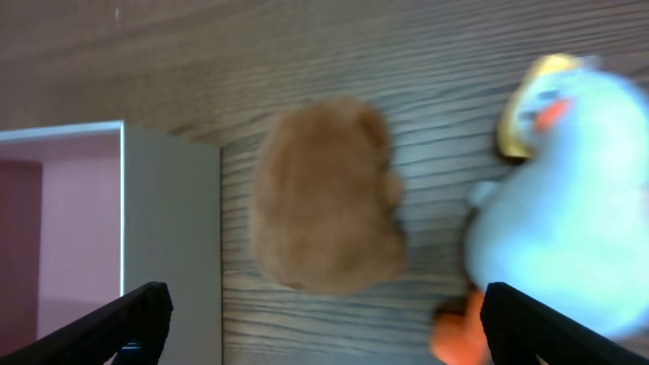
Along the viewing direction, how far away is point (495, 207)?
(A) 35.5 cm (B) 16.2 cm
(B)

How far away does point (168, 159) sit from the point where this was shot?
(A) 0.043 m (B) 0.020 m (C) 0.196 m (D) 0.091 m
(C)

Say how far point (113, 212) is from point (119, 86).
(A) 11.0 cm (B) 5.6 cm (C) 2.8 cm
(A)

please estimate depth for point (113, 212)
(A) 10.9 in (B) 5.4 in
(A)

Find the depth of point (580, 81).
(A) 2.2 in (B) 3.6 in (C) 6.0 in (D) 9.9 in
(C)

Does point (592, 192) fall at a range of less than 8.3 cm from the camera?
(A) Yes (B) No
(B)

